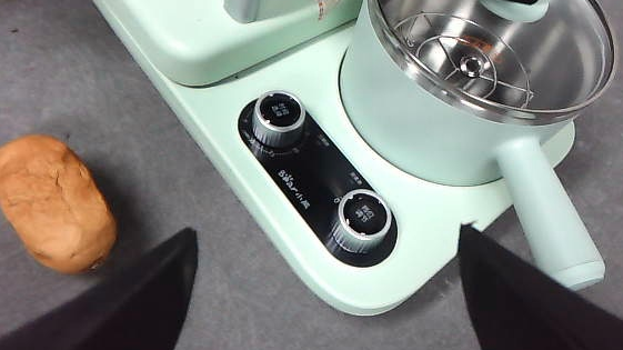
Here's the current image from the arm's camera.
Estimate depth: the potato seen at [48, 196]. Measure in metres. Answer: 0.290
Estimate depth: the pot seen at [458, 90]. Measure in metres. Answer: 0.269
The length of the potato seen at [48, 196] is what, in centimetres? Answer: 9.1
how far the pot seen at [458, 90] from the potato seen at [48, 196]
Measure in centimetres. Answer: 24.0
